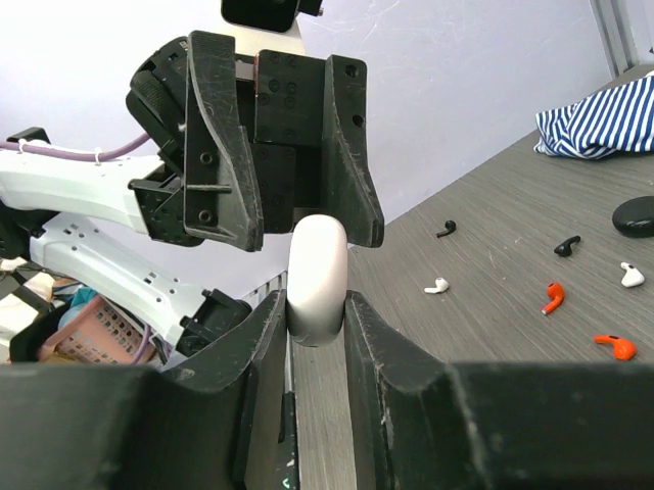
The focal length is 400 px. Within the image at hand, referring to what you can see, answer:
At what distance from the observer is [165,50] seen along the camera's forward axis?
0.855 ft

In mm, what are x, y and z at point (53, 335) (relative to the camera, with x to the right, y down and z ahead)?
(-513, 165, 761)

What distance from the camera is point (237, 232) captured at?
0.17 meters

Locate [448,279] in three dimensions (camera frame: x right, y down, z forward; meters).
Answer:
(0.160, 0.037, 0.506)

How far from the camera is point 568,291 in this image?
385 mm

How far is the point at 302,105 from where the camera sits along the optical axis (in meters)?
0.22

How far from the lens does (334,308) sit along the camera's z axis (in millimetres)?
131

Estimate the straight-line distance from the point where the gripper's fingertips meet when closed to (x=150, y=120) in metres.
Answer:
0.22

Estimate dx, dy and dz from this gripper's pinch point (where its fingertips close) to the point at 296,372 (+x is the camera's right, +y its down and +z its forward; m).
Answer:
(-0.031, 0.145, 0.384)

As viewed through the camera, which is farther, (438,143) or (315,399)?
(438,143)

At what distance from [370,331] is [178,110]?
0.24m

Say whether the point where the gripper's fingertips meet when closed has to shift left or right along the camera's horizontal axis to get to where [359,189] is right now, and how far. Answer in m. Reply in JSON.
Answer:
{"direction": "right", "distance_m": 0.019}

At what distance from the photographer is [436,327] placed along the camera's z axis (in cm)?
45.1

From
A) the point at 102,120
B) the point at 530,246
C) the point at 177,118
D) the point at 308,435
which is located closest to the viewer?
the point at 177,118

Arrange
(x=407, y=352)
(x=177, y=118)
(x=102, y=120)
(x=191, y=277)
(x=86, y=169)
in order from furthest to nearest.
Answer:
(x=191, y=277) → (x=102, y=120) → (x=86, y=169) → (x=177, y=118) → (x=407, y=352)

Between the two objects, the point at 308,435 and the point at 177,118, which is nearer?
the point at 177,118

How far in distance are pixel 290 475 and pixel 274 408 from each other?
350 mm

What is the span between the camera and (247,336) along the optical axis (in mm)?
97

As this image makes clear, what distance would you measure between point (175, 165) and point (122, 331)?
0.63 metres

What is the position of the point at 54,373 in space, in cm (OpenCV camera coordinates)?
(-2.3, 1.1, 3.4)

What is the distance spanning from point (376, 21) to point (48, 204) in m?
0.55

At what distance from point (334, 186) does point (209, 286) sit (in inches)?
26.29

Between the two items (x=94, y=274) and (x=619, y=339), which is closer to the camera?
(x=619, y=339)

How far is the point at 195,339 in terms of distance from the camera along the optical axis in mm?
450

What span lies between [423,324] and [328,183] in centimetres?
30.4

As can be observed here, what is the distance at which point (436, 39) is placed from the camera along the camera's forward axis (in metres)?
0.67

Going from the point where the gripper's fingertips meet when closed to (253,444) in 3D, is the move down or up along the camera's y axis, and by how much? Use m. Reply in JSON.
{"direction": "down", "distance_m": 0.021}
